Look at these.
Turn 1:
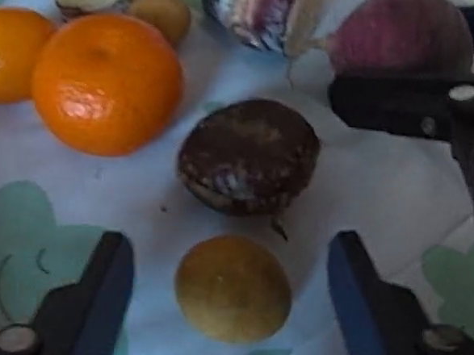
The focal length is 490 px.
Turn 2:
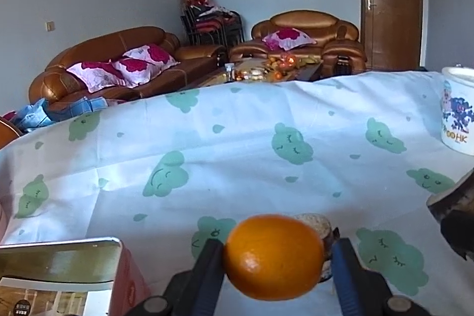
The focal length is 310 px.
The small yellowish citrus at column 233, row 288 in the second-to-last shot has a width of 26 mm.
